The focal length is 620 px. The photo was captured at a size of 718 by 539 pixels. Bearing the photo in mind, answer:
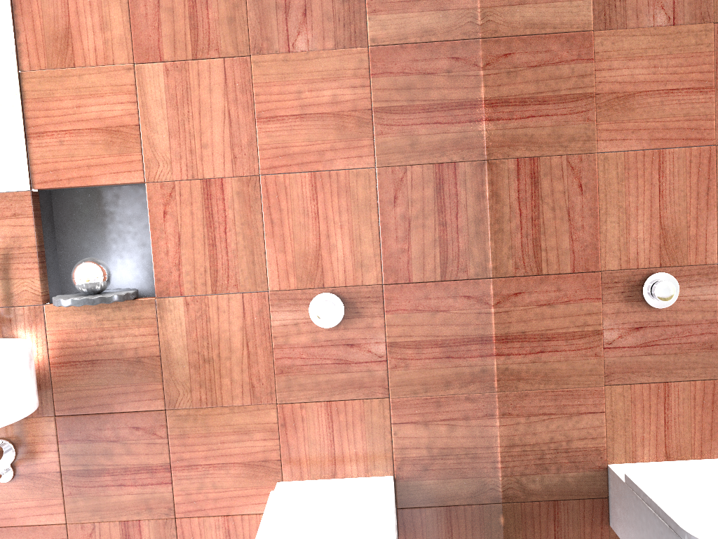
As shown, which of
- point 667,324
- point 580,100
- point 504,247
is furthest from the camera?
point 504,247

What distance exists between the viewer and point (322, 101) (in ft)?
5.47

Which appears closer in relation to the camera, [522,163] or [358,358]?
[522,163]

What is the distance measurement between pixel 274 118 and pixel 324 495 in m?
1.00

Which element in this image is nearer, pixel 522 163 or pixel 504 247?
pixel 522 163

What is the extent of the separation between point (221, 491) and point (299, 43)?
1260 mm

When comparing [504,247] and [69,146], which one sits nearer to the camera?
[504,247]

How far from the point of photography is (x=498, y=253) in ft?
5.16

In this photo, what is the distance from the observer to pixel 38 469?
177 cm

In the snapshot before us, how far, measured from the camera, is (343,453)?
175cm

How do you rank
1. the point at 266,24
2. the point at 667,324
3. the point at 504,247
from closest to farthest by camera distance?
the point at 667,324
the point at 504,247
the point at 266,24

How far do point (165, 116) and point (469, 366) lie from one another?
1073 millimetres

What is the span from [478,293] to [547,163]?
0.65 metres

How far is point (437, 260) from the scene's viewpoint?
169 centimetres

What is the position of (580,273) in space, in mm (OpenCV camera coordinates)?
(341, 6, 955)

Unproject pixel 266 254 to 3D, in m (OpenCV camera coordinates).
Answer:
(-0.25, -0.04, 1.71)

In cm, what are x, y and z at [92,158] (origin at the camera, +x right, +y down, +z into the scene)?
(-73, -30, 170)

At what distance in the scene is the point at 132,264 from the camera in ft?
6.02

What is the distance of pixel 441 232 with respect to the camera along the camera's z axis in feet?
5.52

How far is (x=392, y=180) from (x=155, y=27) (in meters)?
0.75

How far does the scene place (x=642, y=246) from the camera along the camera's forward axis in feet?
2.40

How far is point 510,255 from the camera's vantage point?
144 cm

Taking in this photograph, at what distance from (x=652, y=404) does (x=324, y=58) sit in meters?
1.25
